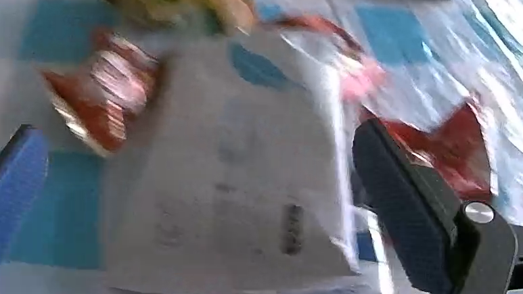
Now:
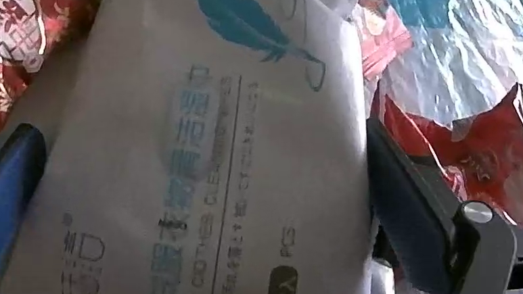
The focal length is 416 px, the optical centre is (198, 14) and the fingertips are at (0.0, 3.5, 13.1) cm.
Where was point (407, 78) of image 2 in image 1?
[389, 100]
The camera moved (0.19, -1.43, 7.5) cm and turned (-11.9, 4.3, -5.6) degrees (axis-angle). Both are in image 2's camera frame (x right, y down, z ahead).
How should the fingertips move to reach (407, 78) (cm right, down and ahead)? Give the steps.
Same point in image 1: (389, 100)
Lens distortion: large, but it has little effect on this depth
With the camera's turn undone = (389, 100) rotated by (11.9, -4.3, 5.6) degrees = (344, 27)
Shift in x = 344 − 407 = -63 px
Pixels from centre = 344 − 198 = 146 px
Depth = (focal length × move right − pixels from centre × move ahead) / shift = (416 × 0.19 − 146 × 7.5) / (-63) = (79.04 − 1095) / (-63) = -1015.96 / (-63) = 16.1 cm
Right of the camera ≈ 8.9 cm
Down from the camera ≈ 2.8 cm
From the fingertips = (right, down, depth) − fingertips = (8.9, 2.8, 16.1) − (0.0, 3.5, 13.1) = (8.9, -0.7, 3.0) cm
Would the fingertips close on that exact spot? no
